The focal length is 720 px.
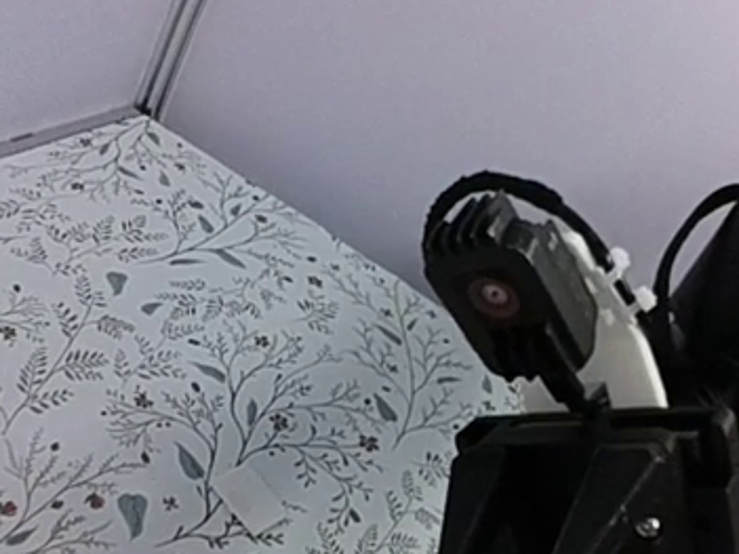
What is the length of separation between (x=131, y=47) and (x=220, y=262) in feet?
1.085

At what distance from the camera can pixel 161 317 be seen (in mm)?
571

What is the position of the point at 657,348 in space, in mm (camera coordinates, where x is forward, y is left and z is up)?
(266, -113, -27)

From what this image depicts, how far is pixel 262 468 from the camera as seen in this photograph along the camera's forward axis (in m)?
0.489

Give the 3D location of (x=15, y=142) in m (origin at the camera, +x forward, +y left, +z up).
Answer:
(0.674, 0.364, 0.142)

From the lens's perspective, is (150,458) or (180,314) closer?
(150,458)

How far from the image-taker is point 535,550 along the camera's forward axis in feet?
0.706

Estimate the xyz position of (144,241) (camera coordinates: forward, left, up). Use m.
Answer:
(0.642, 0.207, 0.035)

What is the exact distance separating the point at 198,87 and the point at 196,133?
6.0 centimetres

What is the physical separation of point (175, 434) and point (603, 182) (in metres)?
0.499

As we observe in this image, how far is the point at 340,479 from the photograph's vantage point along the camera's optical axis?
0.515m

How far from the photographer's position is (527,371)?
0.708 feet

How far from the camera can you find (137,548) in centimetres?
39.3

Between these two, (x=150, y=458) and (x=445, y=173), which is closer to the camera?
(x=150, y=458)

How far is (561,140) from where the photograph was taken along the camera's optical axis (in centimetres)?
73.1

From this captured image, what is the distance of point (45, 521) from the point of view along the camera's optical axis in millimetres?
378

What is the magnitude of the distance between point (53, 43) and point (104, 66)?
107 mm

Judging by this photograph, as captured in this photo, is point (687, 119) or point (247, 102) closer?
point (687, 119)

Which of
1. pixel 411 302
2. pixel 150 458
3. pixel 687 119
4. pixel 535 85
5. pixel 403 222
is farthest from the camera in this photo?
pixel 403 222

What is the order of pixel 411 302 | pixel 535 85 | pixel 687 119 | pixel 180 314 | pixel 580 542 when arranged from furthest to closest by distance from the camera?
pixel 411 302 → pixel 535 85 → pixel 687 119 → pixel 180 314 → pixel 580 542

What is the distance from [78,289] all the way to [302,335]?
0.654 feet

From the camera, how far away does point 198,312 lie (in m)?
0.597

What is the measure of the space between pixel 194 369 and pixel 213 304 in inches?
3.50
